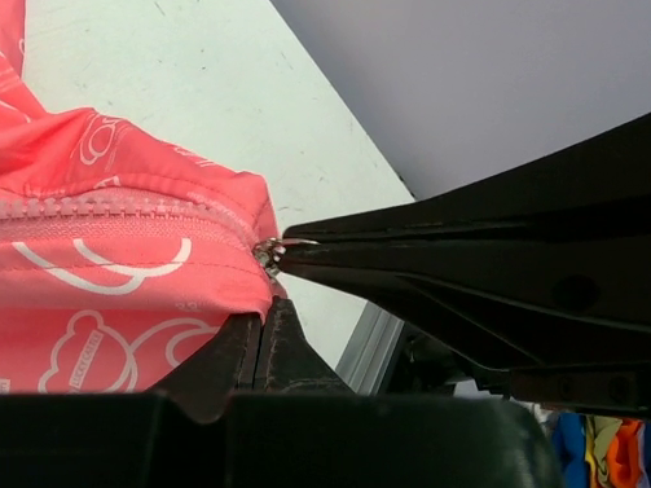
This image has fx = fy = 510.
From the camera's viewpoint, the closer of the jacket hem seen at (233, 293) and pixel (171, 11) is the jacket hem seen at (233, 293).
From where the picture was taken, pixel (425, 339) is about 56.2 cm away.
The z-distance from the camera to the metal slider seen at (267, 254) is 14.3 cm.
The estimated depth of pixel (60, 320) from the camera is 13.3 cm.
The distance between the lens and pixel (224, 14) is 55.7 cm.
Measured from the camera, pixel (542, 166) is 11.6 cm away.
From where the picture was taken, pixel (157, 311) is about 12.6 cm away.
